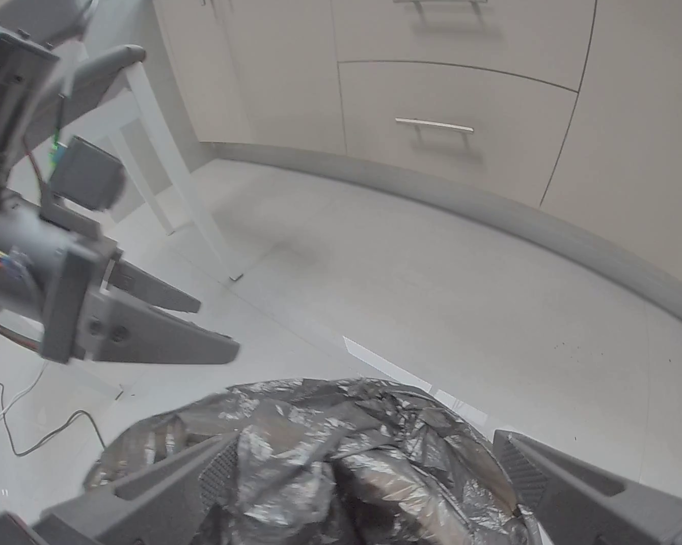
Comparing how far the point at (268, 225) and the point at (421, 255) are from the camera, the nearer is the point at (421, 255).
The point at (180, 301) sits 198 millimetres from the camera.
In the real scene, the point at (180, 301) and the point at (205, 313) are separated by 326 millimetres, point to point.
